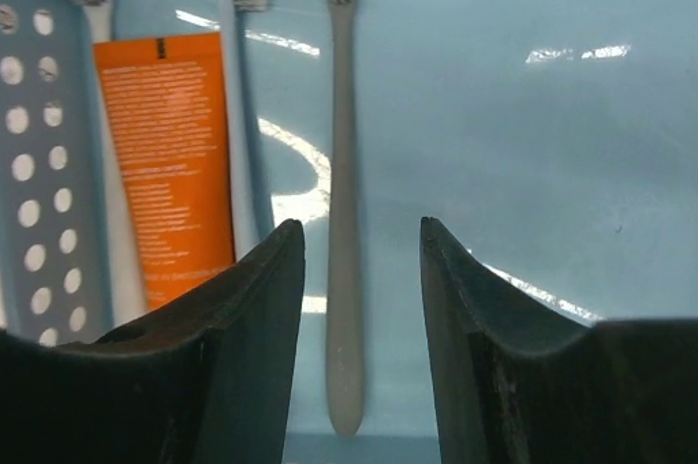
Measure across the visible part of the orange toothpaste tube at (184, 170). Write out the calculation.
True size ~ 3.5 cm
Endpoints: (123, 176), (228, 166)
Apparent size = sqrt((228 - 123)**2 + (176 - 166)**2) = 105 px
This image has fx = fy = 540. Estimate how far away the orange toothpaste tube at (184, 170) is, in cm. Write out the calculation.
Distance = focal length * true size / apparent size = 540 * 3.5 / 105 = 18.0 cm
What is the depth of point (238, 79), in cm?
18.6
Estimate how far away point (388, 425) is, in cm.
21.7
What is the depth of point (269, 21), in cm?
18.7
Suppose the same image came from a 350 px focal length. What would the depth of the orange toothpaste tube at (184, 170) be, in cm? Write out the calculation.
Distance = focal length * true size / apparent size = 350 * 3.5 / 105 = 11.7 cm
